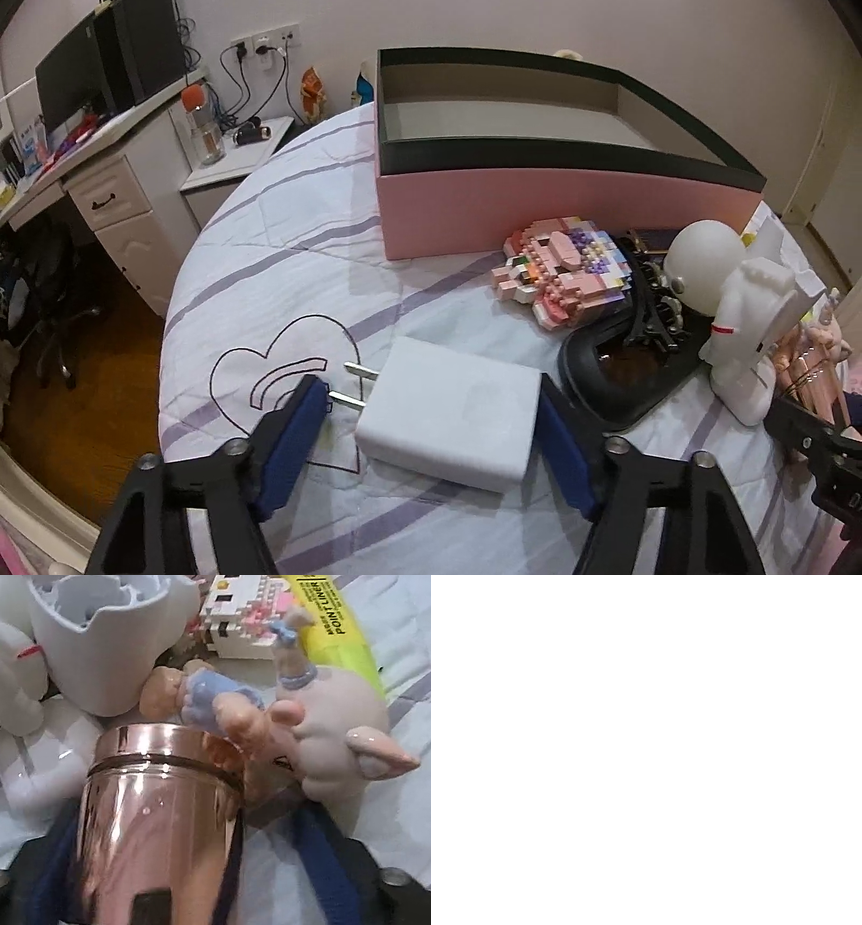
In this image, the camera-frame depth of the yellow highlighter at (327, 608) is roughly 14.7cm.
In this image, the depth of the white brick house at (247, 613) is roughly 13.2cm.
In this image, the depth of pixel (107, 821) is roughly 8.8cm.
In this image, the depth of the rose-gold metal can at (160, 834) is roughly 8.6cm.
